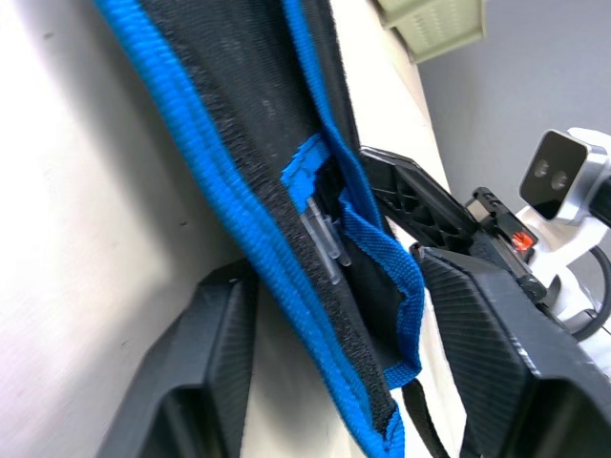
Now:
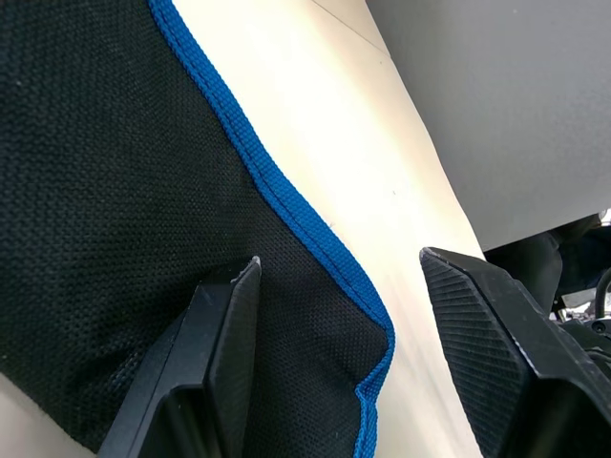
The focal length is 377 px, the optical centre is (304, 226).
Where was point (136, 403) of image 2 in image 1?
on the gripper
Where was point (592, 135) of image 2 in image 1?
hidden
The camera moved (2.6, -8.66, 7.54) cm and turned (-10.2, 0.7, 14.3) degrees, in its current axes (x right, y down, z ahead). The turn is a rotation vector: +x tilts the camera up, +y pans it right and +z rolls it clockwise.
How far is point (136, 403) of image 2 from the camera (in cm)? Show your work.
In image 1: it moves with the camera, so can't triangulate
Depth ≈ 5.6 cm
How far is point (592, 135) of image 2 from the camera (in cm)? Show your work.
In image 1: hidden, so can't triangulate
Depth ≈ 48.8 cm
